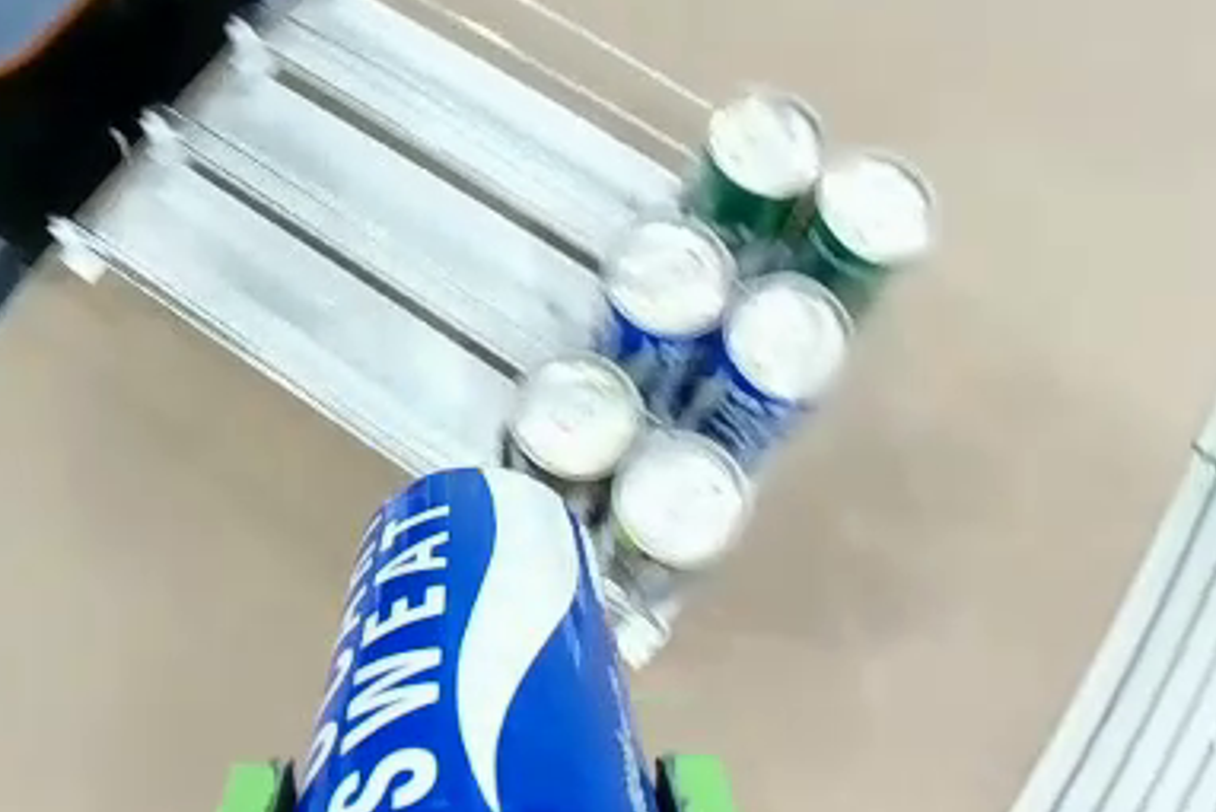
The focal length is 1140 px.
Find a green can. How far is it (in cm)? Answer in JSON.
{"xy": [870, 227], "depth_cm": 44.8}
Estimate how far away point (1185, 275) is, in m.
0.59
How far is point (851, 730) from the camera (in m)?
0.54
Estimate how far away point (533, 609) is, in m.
0.16
